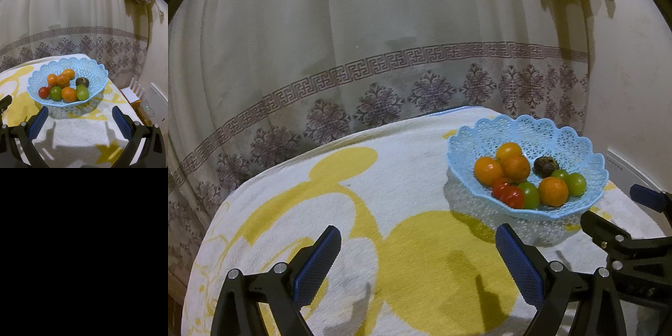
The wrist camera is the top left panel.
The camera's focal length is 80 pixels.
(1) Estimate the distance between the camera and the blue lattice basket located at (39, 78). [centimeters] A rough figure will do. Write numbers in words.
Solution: twenty-two centimetres
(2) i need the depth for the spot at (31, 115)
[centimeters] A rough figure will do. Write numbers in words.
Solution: sixteen centimetres
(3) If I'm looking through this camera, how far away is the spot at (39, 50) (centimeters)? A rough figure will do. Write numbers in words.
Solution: forty-five centimetres
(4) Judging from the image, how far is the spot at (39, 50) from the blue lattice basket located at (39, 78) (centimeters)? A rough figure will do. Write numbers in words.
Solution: thirty-six centimetres
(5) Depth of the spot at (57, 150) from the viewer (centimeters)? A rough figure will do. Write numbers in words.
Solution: ten centimetres
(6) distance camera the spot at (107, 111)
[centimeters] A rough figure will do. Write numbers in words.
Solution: seventeen centimetres
